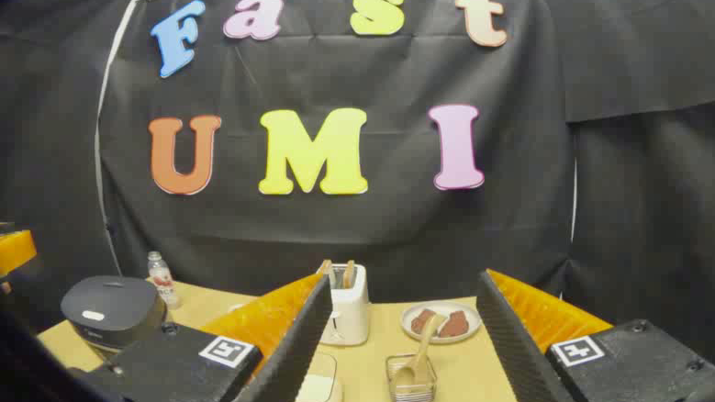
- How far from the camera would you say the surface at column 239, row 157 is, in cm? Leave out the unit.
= 93.1
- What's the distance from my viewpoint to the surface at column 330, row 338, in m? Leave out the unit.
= 0.596
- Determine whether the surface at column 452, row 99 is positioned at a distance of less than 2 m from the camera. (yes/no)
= Yes
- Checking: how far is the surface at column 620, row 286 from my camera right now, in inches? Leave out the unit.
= 24.7
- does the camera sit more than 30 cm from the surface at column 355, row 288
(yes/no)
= Yes
